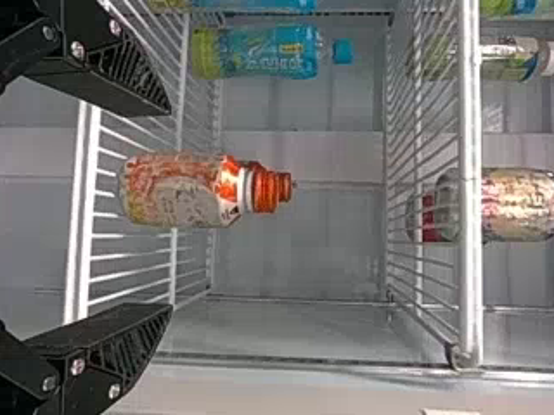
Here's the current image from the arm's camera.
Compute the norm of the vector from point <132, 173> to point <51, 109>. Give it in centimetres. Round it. 47
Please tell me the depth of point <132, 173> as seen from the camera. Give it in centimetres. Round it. 33
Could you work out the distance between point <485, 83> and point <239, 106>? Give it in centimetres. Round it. 42
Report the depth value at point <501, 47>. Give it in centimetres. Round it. 43
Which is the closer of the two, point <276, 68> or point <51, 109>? point <276, 68>
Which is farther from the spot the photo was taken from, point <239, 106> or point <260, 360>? point <239, 106>
